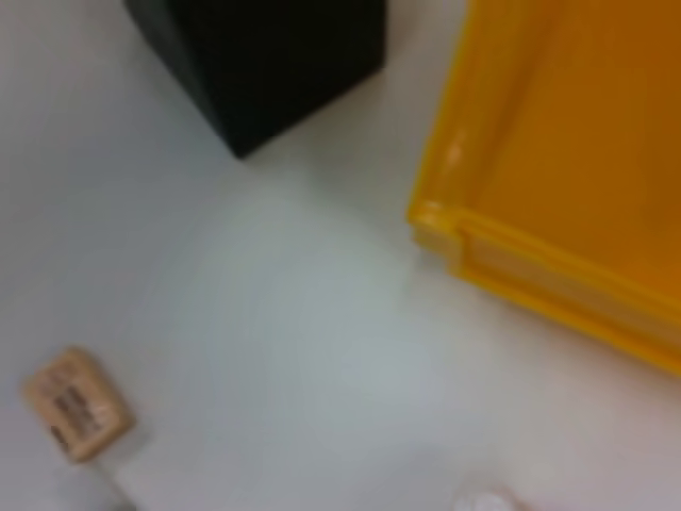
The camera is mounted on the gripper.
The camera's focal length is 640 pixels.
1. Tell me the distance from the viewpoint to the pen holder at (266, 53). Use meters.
Looks like 0.207 meters.
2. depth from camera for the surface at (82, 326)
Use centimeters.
It's 23.0 centimeters away.
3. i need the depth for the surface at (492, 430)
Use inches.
Depth: 8.6 inches.
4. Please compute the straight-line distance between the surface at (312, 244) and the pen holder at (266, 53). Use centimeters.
Approximately 6.9 centimeters.
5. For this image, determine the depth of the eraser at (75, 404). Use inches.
About 8.3 inches from the camera.
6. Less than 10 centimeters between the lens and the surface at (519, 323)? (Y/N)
N
